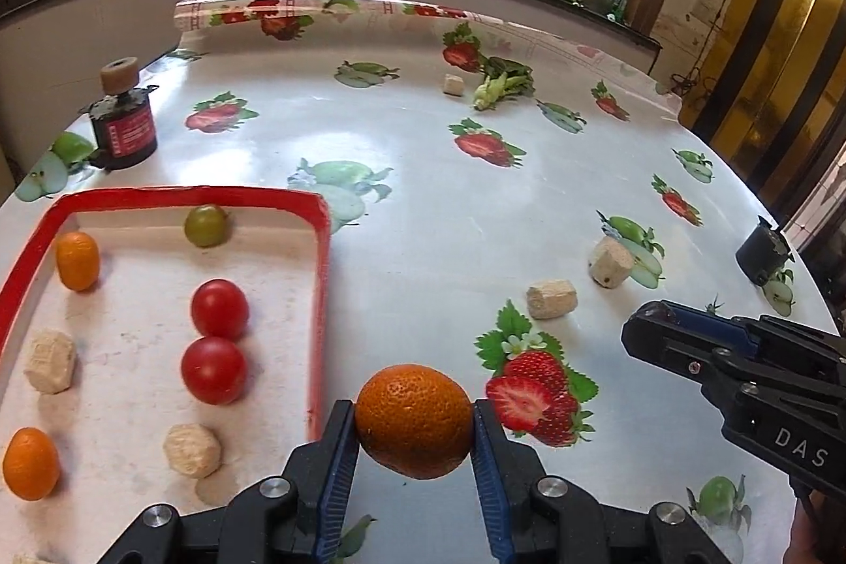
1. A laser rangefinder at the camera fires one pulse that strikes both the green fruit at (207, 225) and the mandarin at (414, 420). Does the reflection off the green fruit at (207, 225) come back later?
yes
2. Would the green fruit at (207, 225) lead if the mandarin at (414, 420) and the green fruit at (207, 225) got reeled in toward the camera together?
no
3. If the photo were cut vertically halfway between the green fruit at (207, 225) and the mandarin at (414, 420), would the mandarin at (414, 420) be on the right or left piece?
right
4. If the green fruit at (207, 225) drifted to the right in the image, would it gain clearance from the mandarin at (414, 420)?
no
